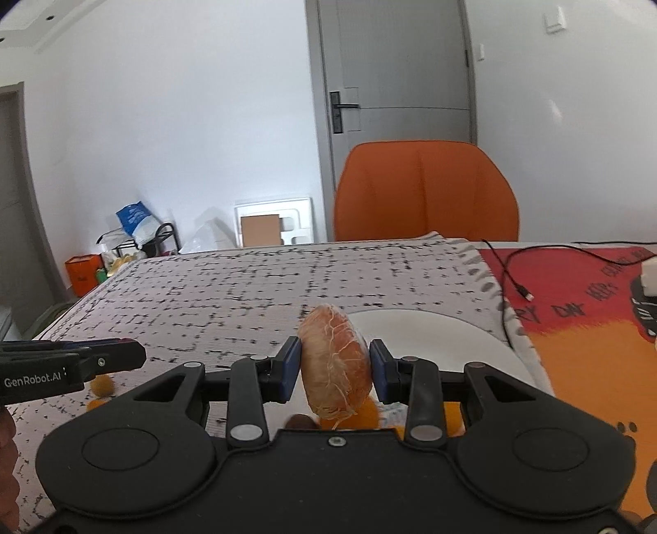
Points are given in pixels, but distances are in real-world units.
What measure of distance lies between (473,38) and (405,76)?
1.549 feet

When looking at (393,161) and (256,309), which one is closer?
(256,309)

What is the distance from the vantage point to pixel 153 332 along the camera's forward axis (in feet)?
1.05

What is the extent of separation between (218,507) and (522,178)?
134.8 centimetres

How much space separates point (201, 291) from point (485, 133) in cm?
154.1

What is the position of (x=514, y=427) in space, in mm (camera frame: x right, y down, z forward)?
(38, 34, 51)

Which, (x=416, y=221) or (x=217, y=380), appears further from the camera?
(x=416, y=221)

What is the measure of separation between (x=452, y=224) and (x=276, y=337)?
59.4 centimetres

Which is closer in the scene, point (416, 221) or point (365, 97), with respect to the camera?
point (416, 221)

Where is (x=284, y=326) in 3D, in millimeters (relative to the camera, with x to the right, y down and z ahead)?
(-57, 60, 323)

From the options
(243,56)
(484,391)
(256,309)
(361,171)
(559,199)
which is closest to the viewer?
(484,391)

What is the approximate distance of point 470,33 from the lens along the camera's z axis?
3.866 feet

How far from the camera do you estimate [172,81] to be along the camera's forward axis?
4.603ft

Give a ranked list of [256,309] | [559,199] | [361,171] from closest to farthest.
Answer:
[256,309] → [361,171] → [559,199]

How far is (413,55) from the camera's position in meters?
1.31

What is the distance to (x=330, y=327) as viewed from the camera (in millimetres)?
136

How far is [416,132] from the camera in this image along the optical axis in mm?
1502

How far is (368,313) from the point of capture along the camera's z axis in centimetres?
27.3

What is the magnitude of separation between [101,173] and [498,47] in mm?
2559

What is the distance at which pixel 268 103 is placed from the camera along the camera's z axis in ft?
4.85

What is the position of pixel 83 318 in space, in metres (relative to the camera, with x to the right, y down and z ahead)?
(-0.409, 0.076, 0.362)

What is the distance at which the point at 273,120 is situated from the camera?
4.996ft

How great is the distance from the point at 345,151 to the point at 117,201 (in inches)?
64.87
